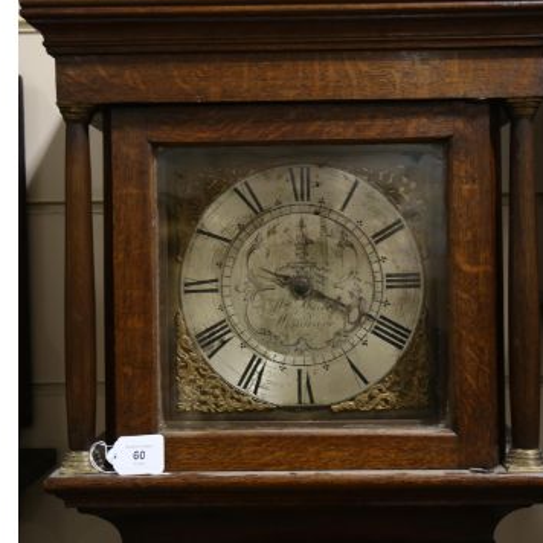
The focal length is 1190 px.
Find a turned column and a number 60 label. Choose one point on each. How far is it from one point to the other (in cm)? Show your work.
Turned column: at (522, 293), depth ≈ 99.0 cm
Number 60 label: at (138, 455), depth ≈ 98.0 cm
Difference in the image plane ≈ 34.5 cm
Depth difference = 99.0 - 98.0 = 1.0 cm
Straight-line distance = √(difference in the image plane² + depth difference²) = √(34.5² + 1.0²) = 34.5 cm
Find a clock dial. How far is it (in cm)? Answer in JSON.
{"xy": [302, 284], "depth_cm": 100.9}
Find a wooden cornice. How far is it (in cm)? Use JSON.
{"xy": [299, 22], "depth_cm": 97.7}
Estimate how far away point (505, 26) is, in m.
0.980
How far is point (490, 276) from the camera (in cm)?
98.8
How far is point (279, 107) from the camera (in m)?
0.994
